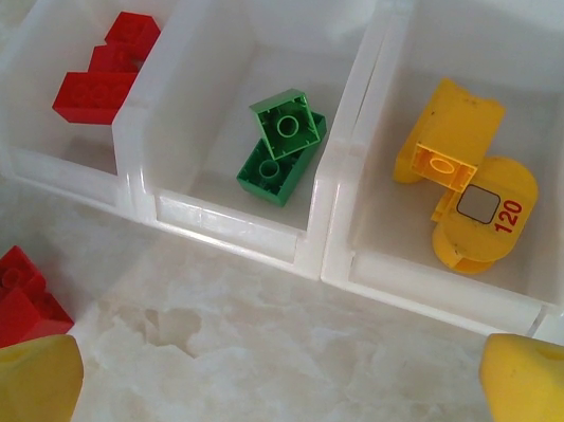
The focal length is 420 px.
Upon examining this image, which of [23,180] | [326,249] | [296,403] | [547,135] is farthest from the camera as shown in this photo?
[23,180]

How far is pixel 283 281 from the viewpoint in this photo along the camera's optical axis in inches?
10.41

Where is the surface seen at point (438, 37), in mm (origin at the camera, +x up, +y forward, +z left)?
(109, 257, -98)

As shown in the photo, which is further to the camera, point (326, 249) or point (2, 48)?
point (2, 48)

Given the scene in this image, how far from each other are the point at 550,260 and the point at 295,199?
0.483 ft

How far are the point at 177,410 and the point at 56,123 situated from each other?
0.23m

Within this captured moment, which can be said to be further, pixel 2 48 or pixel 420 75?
pixel 2 48

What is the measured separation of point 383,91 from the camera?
208 mm

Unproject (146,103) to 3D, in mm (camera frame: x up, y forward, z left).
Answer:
(61, 233, 77)

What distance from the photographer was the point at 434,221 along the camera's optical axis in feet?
0.84

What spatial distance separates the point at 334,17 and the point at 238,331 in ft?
0.70

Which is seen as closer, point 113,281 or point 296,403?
point 296,403

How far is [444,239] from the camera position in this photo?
22.5 cm

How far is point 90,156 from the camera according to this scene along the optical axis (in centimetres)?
32.4

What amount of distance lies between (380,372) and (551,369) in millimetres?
175

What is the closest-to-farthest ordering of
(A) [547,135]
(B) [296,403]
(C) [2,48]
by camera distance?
(B) [296,403] < (A) [547,135] < (C) [2,48]

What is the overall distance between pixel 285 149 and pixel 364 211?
0.06 m

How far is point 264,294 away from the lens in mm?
264

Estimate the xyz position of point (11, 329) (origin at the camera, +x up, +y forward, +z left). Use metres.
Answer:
(-0.072, 0.251, 0.164)

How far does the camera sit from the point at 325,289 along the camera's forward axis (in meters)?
0.26

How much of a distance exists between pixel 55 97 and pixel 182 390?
230mm

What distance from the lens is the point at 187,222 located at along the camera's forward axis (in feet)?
0.81

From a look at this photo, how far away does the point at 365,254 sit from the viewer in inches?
8.42
